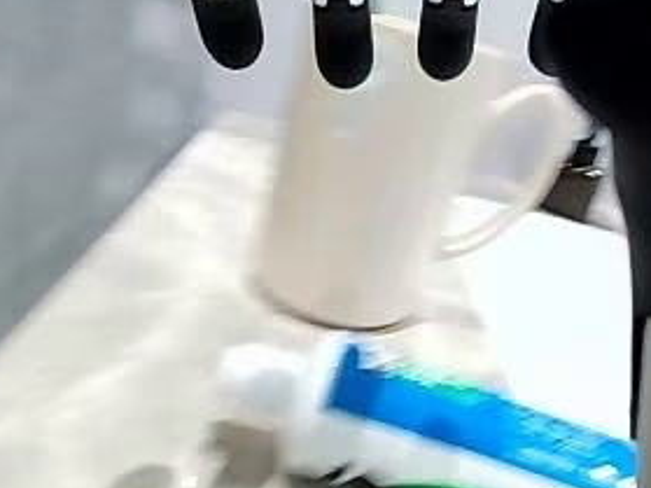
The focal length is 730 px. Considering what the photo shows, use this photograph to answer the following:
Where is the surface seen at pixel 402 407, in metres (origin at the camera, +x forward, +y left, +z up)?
(0.205, -0.022, -0.046)

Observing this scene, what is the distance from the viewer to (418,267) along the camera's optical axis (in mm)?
290

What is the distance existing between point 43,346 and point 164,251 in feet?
0.326

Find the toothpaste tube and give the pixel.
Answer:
(472, 447)

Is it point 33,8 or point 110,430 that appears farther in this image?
point 33,8

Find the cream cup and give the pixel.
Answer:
(376, 199)

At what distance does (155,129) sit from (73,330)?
38.0cm

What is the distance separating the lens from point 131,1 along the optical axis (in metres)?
0.582

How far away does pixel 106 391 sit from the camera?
0.733 ft

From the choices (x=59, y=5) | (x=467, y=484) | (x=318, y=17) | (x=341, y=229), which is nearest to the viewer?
(x=318, y=17)

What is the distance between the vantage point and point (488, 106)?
0.878 feet

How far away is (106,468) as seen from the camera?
0.633ft

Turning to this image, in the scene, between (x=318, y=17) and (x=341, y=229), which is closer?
(x=318, y=17)

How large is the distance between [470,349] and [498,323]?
1.74 inches

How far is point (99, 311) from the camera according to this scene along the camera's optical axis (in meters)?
0.270

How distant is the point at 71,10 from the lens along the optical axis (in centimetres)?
58.5

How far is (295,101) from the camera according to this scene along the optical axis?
11.64 inches

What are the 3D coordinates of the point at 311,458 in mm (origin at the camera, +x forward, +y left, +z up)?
(201, 3, -58)

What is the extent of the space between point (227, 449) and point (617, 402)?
17.3cm
